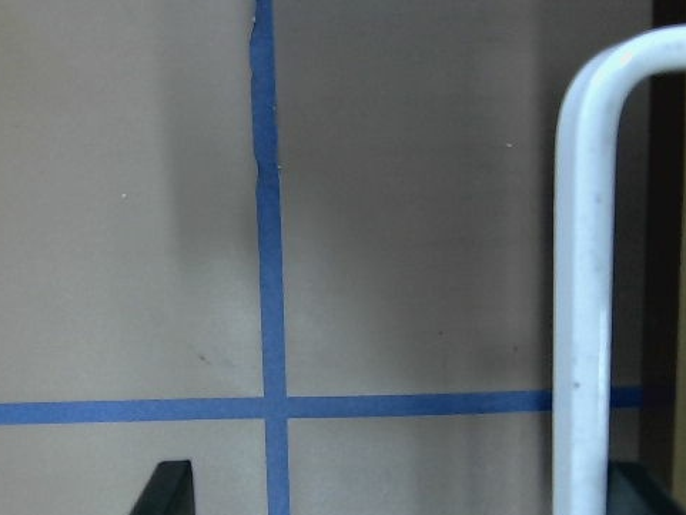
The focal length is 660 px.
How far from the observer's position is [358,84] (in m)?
0.276

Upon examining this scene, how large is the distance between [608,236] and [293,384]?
0.592ft

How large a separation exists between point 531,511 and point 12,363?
24.4 centimetres

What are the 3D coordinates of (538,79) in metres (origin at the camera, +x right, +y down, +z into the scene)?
(0.082, -0.075, 0.279)

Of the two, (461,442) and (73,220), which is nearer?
(73,220)

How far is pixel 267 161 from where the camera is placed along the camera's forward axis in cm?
27.9

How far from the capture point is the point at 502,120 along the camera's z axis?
0.920 feet

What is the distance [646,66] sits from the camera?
148mm

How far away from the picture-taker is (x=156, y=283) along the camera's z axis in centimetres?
28.5

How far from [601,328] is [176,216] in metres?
0.190

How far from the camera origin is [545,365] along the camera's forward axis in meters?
0.297

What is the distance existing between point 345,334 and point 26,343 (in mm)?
140

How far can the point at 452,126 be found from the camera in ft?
0.918

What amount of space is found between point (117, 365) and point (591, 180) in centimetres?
22.1

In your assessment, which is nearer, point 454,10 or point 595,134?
point 595,134

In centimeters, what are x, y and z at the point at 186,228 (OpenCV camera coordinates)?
(-6.7, -1.2, 28.2)

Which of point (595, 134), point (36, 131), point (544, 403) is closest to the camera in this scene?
point (595, 134)

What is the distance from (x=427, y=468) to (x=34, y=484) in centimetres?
17.8

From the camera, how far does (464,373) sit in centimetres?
29.6

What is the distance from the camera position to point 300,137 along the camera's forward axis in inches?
10.93

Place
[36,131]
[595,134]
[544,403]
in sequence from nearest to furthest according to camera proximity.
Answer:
[595,134]
[36,131]
[544,403]

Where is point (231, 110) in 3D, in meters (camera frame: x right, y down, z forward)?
(-0.047, -0.061, 0.275)

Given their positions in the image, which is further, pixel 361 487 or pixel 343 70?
pixel 361 487
